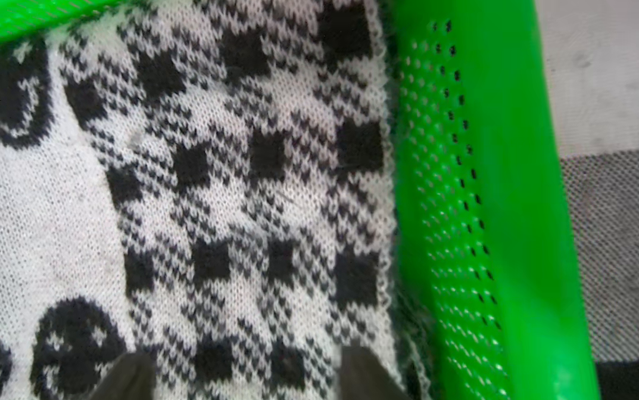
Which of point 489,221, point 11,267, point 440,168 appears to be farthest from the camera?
point 11,267

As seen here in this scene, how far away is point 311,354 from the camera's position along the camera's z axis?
0.572 feet

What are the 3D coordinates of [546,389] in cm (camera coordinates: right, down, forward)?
(6.2, 4.9, 13.6)

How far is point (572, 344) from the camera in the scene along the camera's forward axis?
131 millimetres

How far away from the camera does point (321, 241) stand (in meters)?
0.17

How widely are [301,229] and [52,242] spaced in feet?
0.43

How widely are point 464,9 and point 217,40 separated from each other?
85 millimetres

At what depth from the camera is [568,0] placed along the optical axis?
0.17 m

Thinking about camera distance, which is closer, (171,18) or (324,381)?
(171,18)

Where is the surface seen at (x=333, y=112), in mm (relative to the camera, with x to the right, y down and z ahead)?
(4, -31, 156)

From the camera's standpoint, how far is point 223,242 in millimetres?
177

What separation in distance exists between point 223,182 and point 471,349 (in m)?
0.11

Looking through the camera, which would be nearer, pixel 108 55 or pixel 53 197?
pixel 108 55

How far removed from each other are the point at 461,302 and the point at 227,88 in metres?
0.12

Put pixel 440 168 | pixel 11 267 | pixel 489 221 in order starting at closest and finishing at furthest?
1. pixel 489 221
2. pixel 440 168
3. pixel 11 267

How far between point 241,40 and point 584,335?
0.446ft

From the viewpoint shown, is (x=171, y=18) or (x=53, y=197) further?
(x=53, y=197)

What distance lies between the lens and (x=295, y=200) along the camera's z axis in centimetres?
16.5

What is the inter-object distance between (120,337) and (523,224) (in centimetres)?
17.7

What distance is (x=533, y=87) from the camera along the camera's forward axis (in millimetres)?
123

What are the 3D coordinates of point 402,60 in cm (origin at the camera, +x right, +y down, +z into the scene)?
(3.1, -5.2, 16.4)

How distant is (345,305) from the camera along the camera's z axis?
0.17 m

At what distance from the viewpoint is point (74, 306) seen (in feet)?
0.63
